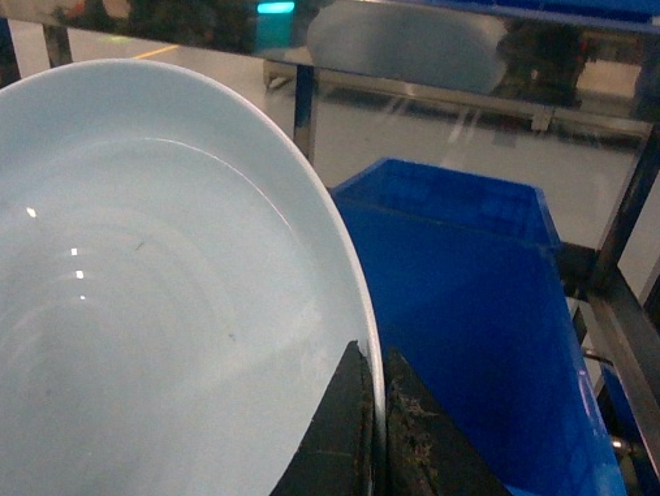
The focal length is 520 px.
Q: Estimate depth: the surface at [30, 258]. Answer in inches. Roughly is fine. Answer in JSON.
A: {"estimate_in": 6}
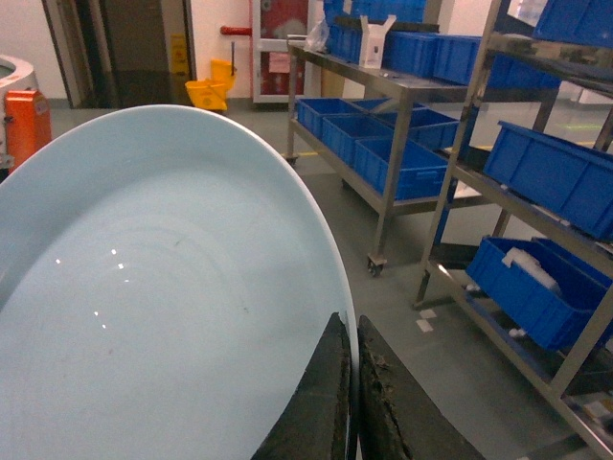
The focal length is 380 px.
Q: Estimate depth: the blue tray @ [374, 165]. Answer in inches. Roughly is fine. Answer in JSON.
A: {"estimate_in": 73}
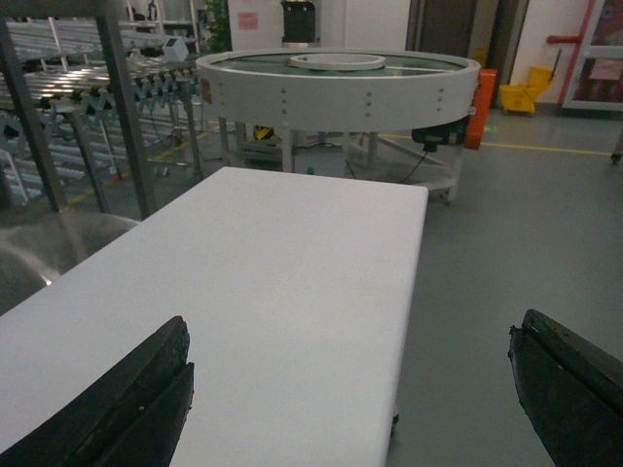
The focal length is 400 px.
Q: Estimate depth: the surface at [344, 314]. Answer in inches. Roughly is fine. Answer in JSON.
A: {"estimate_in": 19}
